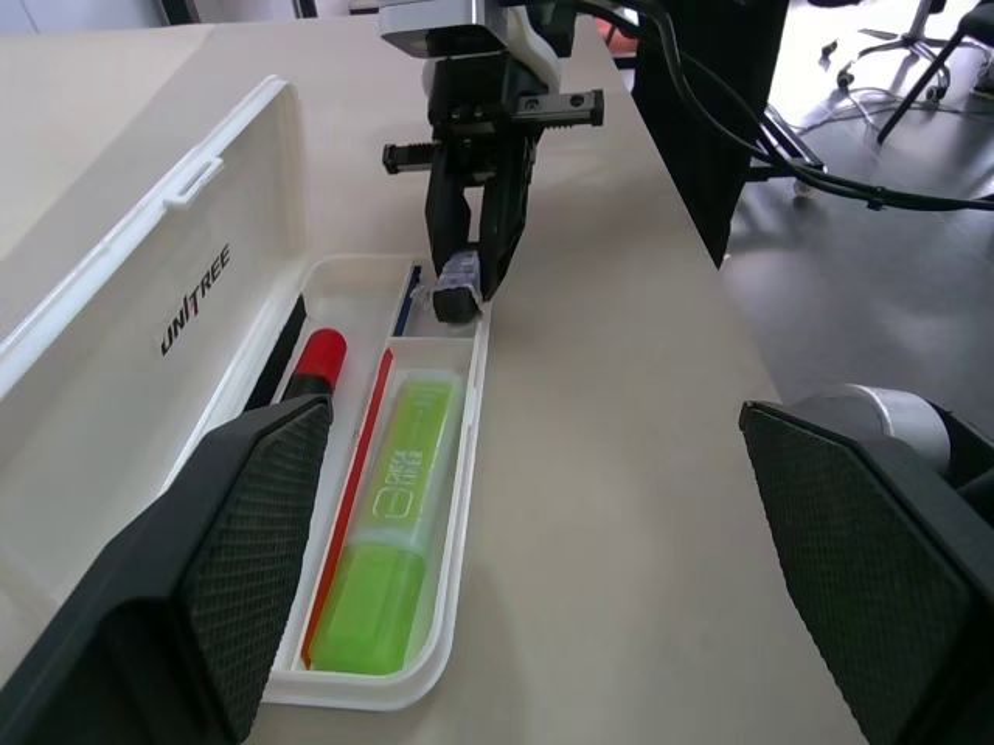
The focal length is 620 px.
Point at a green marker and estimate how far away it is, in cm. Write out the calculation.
Pixel: (398, 511)
Opposite edges: (356, 514), (431, 533)
Size in the image = √((431 - 356)² + (533 - 514)²) = 77 px
Actual size ≈ 2.5 cm
Depth = focal length · actual size / size in the image = 620 · 2.5 / 77 = 20.1 cm
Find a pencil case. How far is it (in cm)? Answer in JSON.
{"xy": [187, 295], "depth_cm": 19.4}
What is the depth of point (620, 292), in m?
0.294
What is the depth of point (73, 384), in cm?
14.3
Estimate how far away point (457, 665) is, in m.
0.174
